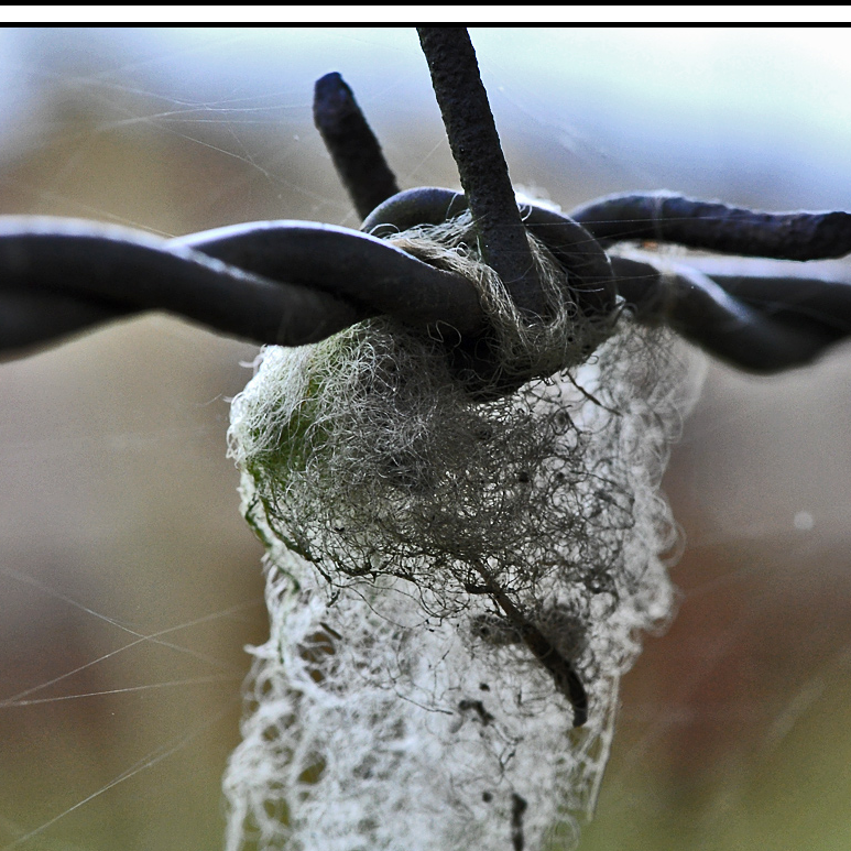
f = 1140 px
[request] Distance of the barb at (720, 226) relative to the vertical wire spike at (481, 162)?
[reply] I get 1.0 cm.
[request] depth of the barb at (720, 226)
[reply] The camera is 4.5 cm from the barb at (720, 226).
